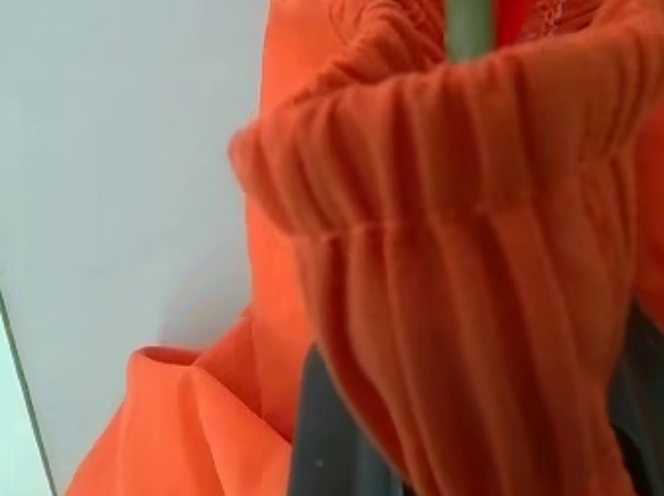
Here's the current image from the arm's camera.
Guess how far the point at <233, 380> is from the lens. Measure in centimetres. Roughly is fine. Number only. 17
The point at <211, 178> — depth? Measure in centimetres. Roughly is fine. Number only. 23
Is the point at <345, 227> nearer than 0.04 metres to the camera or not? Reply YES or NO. NO
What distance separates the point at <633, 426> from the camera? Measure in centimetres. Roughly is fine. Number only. 7
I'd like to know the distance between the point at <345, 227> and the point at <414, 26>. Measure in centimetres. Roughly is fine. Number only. 2
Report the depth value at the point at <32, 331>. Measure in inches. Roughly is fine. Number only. 10
